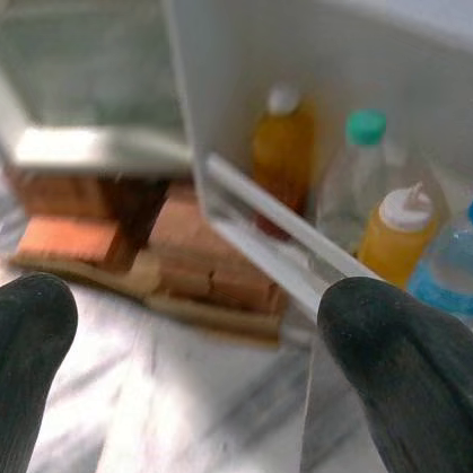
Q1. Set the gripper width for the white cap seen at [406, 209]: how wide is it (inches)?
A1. 1.7 in

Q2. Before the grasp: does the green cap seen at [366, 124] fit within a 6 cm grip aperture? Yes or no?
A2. Yes

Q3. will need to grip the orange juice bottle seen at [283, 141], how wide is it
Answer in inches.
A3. 2.4 in

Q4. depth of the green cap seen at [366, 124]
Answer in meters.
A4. 0.373 m

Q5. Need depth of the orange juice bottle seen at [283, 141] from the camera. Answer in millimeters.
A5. 463 mm

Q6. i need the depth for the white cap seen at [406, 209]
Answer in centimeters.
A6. 38.9 cm

